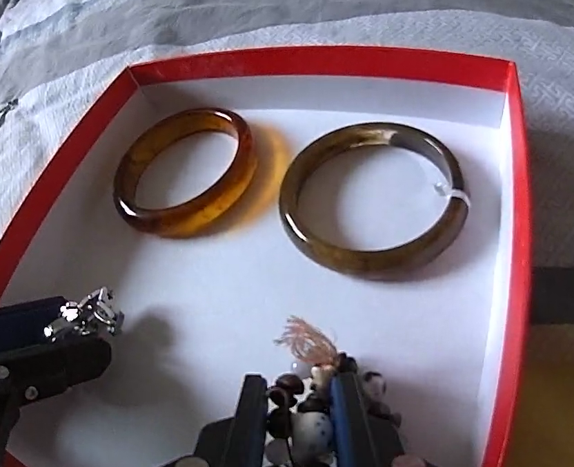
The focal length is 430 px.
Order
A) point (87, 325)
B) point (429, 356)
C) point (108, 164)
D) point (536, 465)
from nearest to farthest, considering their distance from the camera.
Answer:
point (536, 465) < point (429, 356) < point (87, 325) < point (108, 164)

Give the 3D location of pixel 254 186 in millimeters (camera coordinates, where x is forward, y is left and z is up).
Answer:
(189, 14, 21)

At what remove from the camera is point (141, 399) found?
0.468 ft

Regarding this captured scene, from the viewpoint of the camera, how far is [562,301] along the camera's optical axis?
0.406ft

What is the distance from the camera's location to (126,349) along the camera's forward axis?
0.157m

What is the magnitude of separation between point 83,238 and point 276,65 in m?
0.128

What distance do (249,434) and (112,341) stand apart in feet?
0.320

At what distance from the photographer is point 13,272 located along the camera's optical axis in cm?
16.9

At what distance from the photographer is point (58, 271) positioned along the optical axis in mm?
189

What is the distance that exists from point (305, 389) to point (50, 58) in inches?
17.08

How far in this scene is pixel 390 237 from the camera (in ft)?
0.514

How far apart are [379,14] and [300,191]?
0.156m

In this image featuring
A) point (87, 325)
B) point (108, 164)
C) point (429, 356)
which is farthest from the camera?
point (108, 164)

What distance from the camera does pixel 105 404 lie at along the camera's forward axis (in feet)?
0.474

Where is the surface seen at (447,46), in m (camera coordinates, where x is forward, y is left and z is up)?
(0.212, -0.089, 0.108)

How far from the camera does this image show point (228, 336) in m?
0.151

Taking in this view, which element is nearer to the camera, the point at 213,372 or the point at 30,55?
the point at 213,372

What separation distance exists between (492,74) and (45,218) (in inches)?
8.47

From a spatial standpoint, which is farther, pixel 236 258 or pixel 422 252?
pixel 236 258

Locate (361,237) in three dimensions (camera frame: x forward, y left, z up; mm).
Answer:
(160, -28, -1)

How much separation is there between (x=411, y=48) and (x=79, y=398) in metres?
0.201

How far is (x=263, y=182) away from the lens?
18.9 centimetres
